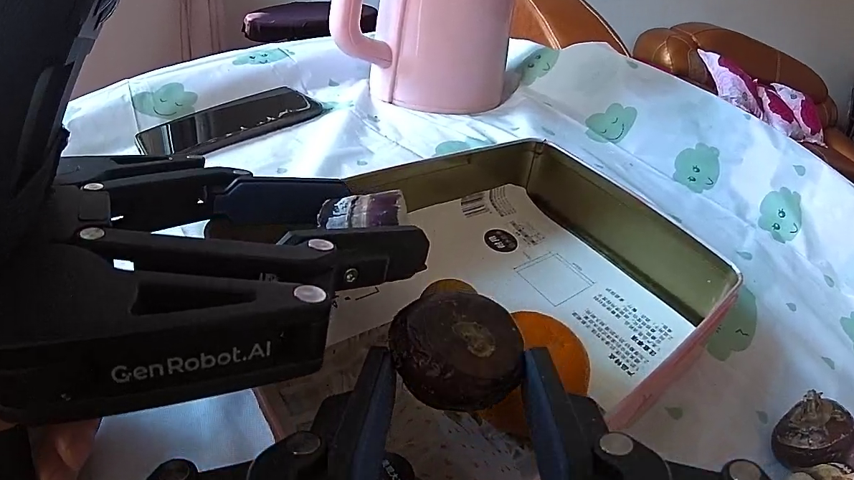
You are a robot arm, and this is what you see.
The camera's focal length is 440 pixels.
If the robot picked up the pink kettle and set it down at the round orange fruit at (x=539, y=329), would the object move farther from the camera or closer to the camera?
Closer.

Is the dark fruit at (x=455, y=346) under 22 mm wide? True or false?
False.

Please state how far the dark fruit at (x=455, y=346) has to travel left/right, up/down and forward/back, in directions relative to the camera, to get to the pink kettle at (x=439, y=51). Use millimetres.
Left 14 mm, then up 201 mm, then forward 255 mm.

Relative to where the pink kettle is in the frame, is the round orange fruit at (x=539, y=329) up or down?
Down.

